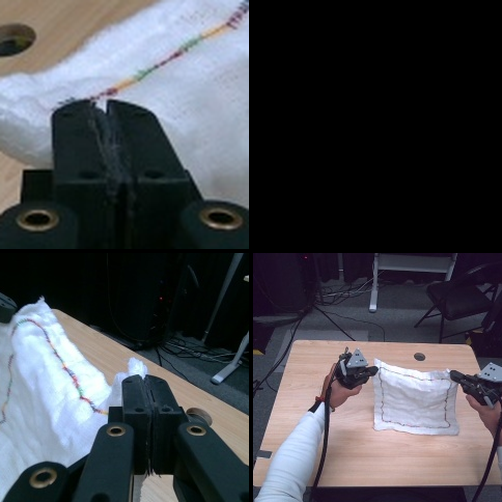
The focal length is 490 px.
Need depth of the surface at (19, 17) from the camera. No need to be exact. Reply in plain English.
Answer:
Its depth is about 45 centimeters.
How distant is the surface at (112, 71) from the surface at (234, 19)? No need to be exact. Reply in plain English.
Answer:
Roughly 5 centimeters.
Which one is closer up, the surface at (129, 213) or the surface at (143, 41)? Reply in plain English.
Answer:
the surface at (129, 213)
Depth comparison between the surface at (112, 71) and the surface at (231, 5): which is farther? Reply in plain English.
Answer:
Looks like the surface at (231, 5).
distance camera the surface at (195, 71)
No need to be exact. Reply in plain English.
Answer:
About 14 centimeters.
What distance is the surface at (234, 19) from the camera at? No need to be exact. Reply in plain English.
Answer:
Around 17 centimeters.
